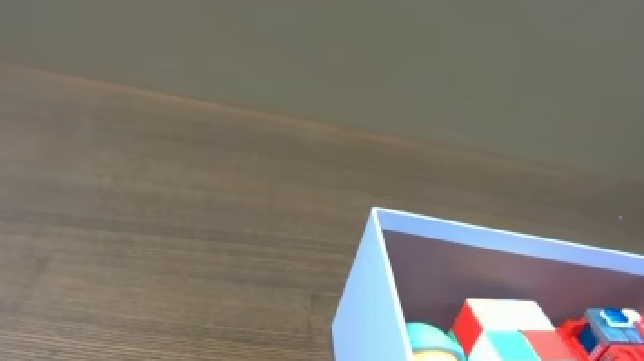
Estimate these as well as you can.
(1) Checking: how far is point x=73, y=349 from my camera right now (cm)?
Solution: 30.4 cm
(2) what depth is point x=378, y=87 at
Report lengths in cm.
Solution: 62.8 cm
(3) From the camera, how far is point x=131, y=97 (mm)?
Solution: 579 mm
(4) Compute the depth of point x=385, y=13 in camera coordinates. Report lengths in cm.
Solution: 58.7 cm
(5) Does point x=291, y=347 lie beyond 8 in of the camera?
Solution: yes
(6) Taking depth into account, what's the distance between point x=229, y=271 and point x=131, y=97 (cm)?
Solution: 26.9 cm
